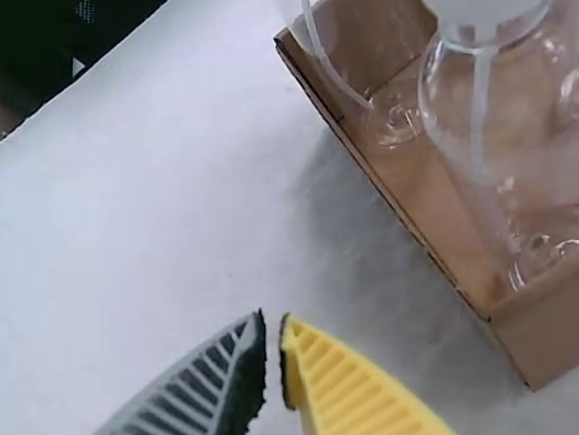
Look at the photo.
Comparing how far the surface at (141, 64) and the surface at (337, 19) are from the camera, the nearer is the surface at (337, 19).
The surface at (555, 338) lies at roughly 13.4 centimeters from the camera.
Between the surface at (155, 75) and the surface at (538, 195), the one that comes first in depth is the surface at (538, 195).
